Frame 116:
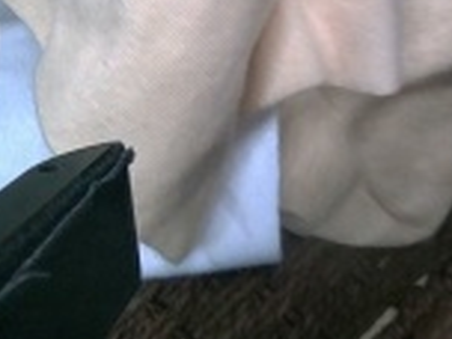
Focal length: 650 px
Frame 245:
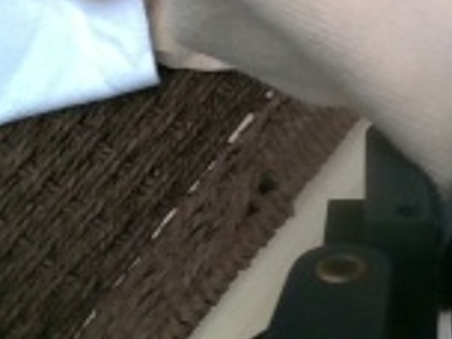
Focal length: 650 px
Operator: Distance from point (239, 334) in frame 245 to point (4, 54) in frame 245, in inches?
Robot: That's roughly 6.1 inches.
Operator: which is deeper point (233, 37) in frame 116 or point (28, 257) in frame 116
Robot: Point (233, 37) in frame 116 is deeper.
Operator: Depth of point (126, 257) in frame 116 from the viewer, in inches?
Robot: Point (126, 257) in frame 116 sits about 3.8 inches away.
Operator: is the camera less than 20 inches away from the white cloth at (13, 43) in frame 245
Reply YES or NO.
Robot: YES.
